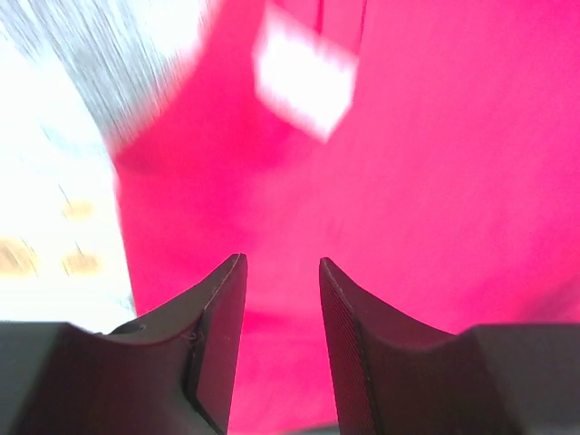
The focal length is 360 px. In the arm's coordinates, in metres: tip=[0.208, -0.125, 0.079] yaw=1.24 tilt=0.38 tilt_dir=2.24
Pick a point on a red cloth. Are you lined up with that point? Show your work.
Red cloth: pixel (439, 194)
Going straight down, the gripper lands at: (257, 193)
Gap right in the picture ≈ 0.118 m
Gap up in the picture ≈ -0.012 m
Picture right, in the arm's axes = (cos(yaw), sin(yaw)) = (cos(1.24), sin(1.24)) = (0.325, 0.946)
Picture up, in the arm's axes = (-sin(yaw), cos(yaw)) = (-0.946, 0.325)
Move = gap right * picture right + gap up * picture up = 0.118 * (0.325, 0.946) + (-0.012) * (-0.946, 0.325) = (0.050, 0.108) m
Goal = tip + move = (0.208, -0.125) + (0.050, 0.108) = (0.258, -0.017) m
Length of the move = sqrt(0.050^2 + 0.108^2) = 0.119 m
Lined up (within 0.02 m)? 0.119 >= 0.02, so no
